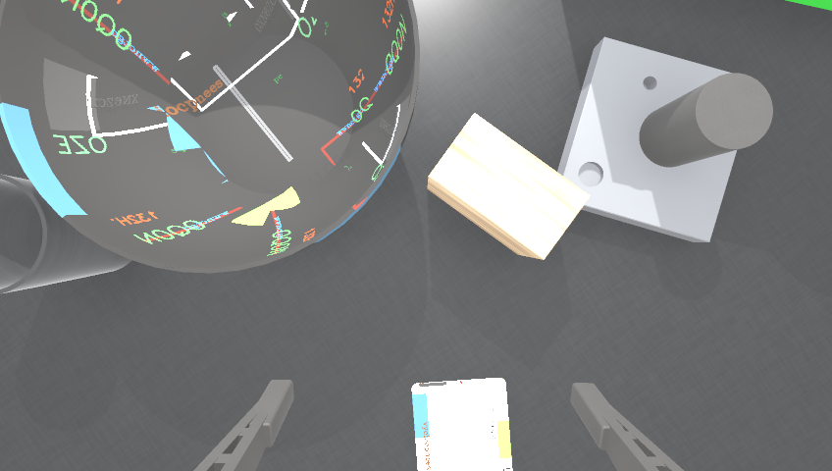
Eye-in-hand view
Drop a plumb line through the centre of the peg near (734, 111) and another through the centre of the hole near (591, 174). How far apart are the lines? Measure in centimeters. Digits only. 4.6
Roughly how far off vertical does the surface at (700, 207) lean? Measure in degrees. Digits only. 90
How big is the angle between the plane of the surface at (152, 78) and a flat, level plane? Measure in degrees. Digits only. 51
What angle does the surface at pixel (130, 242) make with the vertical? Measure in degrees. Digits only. 7
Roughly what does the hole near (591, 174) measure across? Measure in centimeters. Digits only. 1.3
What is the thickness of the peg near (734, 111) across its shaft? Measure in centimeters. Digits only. 3.2
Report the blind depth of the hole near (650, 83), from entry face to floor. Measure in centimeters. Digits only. 0.9
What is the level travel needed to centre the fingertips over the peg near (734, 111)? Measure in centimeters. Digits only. 17.0
